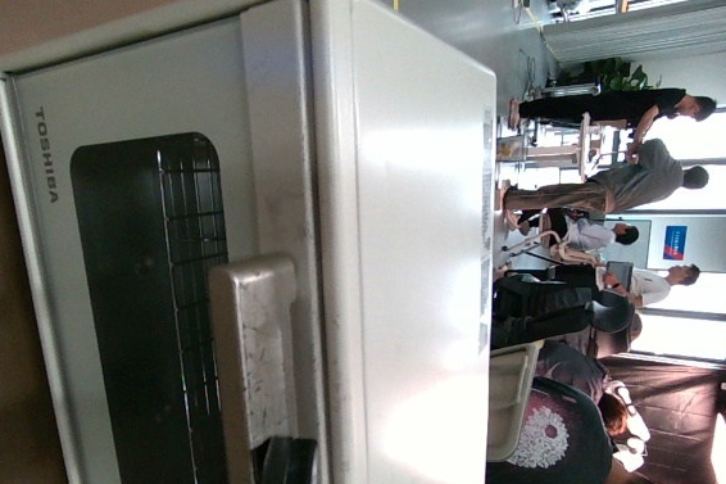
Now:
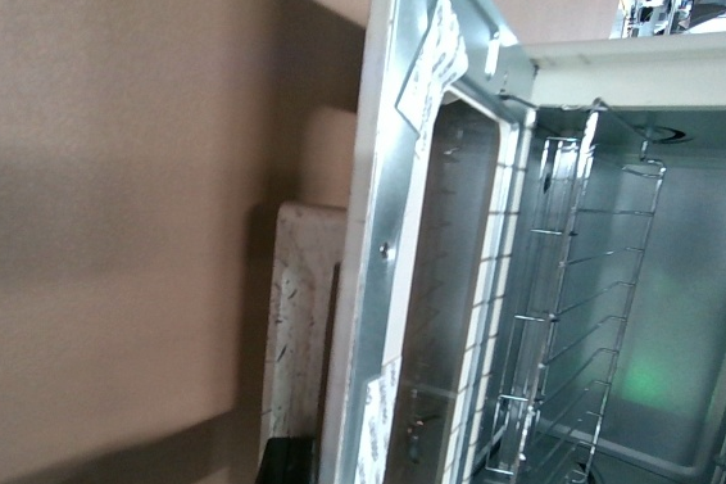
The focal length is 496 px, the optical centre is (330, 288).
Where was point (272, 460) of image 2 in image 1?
on the gripper
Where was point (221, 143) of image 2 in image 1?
out of view
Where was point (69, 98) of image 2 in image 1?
out of view
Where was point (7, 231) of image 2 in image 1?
out of view
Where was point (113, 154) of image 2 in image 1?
out of view
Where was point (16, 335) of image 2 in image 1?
out of view
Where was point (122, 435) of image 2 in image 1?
out of view
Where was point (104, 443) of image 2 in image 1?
out of view
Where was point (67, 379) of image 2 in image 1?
out of view
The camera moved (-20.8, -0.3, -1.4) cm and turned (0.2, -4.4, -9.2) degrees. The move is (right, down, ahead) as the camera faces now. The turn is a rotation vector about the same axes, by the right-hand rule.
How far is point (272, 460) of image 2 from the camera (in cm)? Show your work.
In image 1: it moves with the camera, so can't triangulate
Estimated depth ~ 13.2 cm
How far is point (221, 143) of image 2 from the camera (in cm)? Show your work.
In image 1: out of view, so can't triangulate
Estimated depth ~ 15.2 cm
